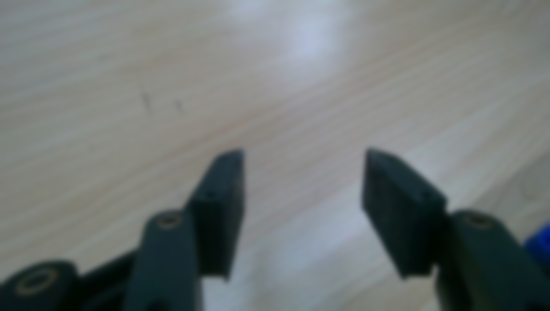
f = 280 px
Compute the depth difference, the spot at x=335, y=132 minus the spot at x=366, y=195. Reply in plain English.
Subtracting the depth of the spot at x=366, y=195 from that of the spot at x=335, y=132 gives 7.9 centimetres.
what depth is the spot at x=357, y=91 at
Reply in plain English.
From the lens, the spot at x=357, y=91 is about 20.4 centimetres away.
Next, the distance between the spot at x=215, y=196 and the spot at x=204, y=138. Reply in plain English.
The 3D distance between the spot at x=215, y=196 and the spot at x=204, y=138 comes to 11.8 centimetres.
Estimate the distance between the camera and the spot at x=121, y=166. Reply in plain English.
The spot at x=121, y=166 sits 17.7 centimetres from the camera.
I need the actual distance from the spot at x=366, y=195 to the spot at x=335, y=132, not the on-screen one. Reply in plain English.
In the real scene, the spot at x=366, y=195 and the spot at x=335, y=132 are separated by 8.4 centimetres, point to point.
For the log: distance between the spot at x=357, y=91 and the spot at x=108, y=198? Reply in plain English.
A string stretched from the spot at x=357, y=91 to the spot at x=108, y=198 would measure 17.8 centimetres.
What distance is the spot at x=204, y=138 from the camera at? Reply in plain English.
The spot at x=204, y=138 has a depth from the camera of 18.7 centimetres.
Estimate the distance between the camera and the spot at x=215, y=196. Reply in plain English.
Measured from the camera, the spot at x=215, y=196 is 7.5 centimetres away.
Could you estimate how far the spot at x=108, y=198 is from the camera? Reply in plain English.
The depth of the spot at x=108, y=198 is 16.4 centimetres.
